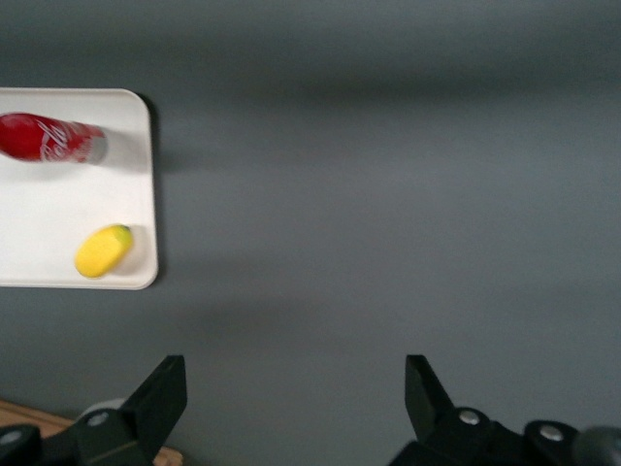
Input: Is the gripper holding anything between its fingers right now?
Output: No, there is nothing between its fingers.
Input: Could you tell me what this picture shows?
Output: A robot gripper's black fingers are at the bottom of a view over a grey surface, with a white tray at the left holding a red Coke bottle and a yellow object.
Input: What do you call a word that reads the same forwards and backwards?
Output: A palindrome
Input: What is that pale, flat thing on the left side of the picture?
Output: A white tray
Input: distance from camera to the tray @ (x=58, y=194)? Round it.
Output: 51cm
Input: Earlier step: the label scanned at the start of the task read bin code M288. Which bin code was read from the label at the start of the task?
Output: M288
